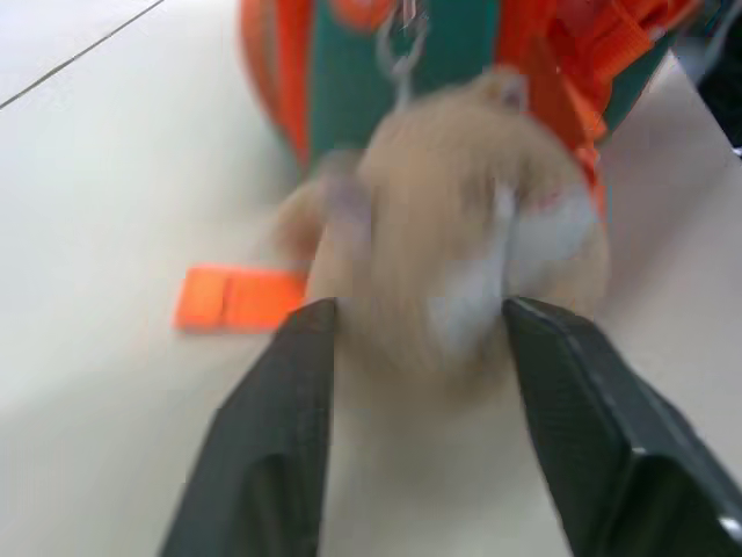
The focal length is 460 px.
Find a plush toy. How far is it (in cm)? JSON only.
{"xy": [462, 211], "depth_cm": 9.0}
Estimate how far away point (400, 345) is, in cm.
9.2
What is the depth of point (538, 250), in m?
0.10
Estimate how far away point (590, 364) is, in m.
0.07
